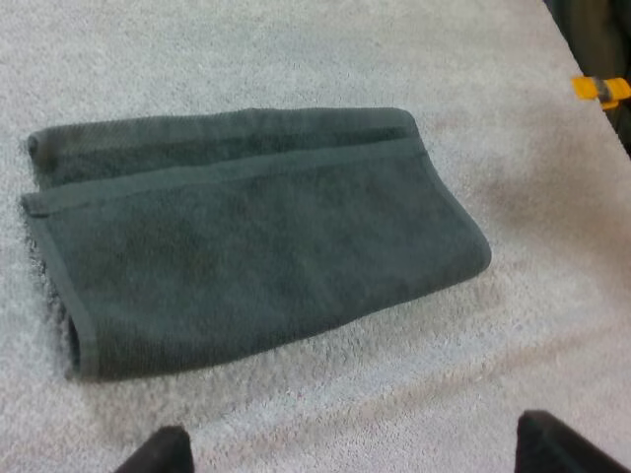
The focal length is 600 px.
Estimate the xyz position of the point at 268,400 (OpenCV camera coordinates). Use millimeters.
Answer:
(-30, 79, 310)

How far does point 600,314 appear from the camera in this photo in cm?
48.0

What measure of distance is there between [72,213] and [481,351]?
0.263m

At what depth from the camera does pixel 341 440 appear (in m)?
0.321

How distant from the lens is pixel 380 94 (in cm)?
45.3

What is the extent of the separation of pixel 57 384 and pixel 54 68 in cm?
17.3

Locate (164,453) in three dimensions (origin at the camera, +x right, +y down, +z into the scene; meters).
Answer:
(-0.023, 0.030, 0.087)

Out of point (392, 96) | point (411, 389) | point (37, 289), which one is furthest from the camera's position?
point (392, 96)

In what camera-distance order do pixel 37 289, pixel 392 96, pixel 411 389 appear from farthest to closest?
pixel 392 96, pixel 411 389, pixel 37 289

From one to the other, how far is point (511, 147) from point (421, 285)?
18.6 centimetres

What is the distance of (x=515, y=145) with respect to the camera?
0.516 metres

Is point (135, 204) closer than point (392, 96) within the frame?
Yes

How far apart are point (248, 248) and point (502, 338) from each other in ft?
0.624

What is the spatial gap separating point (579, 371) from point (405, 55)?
0.278 m

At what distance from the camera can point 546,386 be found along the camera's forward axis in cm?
41.6

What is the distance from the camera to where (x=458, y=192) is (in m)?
0.453

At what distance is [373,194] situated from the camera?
40.8cm

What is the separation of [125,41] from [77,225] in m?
0.127

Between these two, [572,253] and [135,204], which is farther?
[572,253]

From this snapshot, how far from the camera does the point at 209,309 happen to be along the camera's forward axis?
1.022ft

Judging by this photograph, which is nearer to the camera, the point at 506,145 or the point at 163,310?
the point at 163,310

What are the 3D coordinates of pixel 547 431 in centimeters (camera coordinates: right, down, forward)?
(3.3, 2.7, 8.9)

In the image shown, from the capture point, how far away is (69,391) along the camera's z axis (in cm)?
26.6
